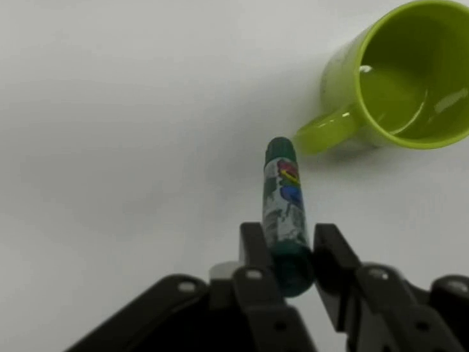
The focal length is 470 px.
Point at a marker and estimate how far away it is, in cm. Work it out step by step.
Position in the image: (284, 201)
Edge pixels: (262, 220), (304, 214)
Span in pixels = sqrt((304 - 262)^2 + (220 - 214)^2) = 42 px
Actual span ≈ 1.7 cm
Depth = focal length * actual span / span in pixels = 470 * 1.7 / 42 = 19.0 cm
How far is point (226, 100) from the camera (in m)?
0.363
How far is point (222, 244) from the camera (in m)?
0.380
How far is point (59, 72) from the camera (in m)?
0.362
